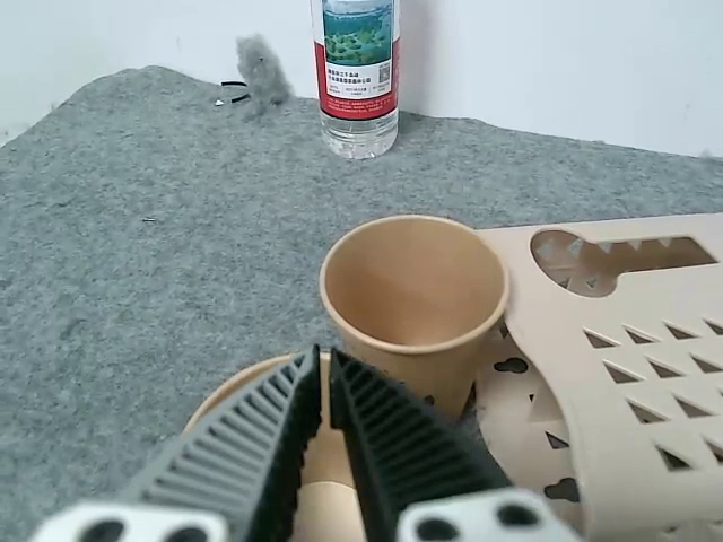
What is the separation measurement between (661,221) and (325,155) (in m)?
0.230

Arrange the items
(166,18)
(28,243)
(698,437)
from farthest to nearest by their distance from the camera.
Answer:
(166,18)
(28,243)
(698,437)

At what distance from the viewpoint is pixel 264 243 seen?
31.2cm

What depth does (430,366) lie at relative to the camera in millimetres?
167

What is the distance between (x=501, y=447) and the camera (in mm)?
213

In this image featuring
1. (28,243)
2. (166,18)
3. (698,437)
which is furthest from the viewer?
(166,18)

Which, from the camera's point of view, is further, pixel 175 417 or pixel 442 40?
pixel 442 40

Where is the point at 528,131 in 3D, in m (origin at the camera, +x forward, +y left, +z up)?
(0.406, -0.140, 0.106)

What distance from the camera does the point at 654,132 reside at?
14.79 inches

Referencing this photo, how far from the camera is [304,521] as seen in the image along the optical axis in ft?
0.614

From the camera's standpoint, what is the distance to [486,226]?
1.053 ft

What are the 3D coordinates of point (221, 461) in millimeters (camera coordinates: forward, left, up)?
(88, 22, -33)

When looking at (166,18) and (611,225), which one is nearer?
(611,225)

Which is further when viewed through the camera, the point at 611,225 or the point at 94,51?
the point at 94,51

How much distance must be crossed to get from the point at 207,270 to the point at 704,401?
0.239 metres

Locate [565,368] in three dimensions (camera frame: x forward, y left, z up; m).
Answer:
(0.161, -0.067, -0.032)

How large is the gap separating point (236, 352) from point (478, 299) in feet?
0.403

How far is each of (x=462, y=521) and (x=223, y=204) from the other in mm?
298

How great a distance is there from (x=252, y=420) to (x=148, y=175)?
0.311 m

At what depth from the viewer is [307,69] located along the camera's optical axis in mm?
433

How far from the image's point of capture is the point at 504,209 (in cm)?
33.4

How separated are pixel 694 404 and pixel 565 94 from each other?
0.291m

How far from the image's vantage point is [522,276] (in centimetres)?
19.5
